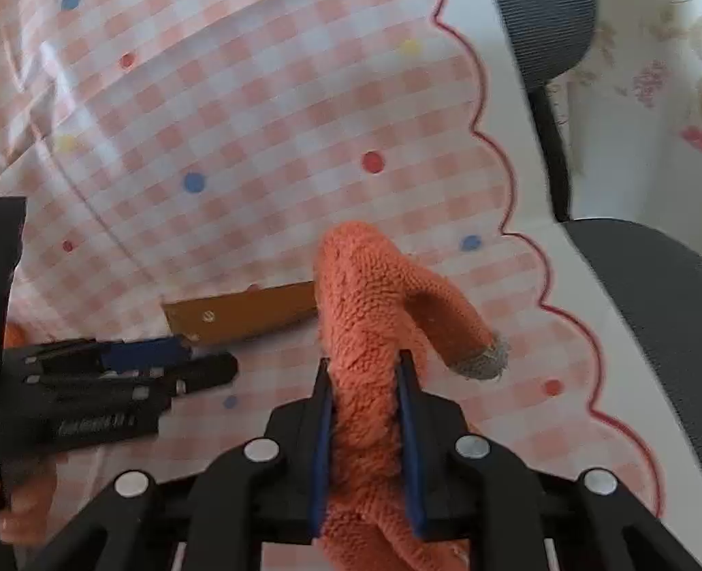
Where in the image can you see a fuzzy orange glove? -> (x=381, y=313)
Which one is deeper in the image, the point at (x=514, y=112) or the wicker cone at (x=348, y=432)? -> can't see any wicker cone
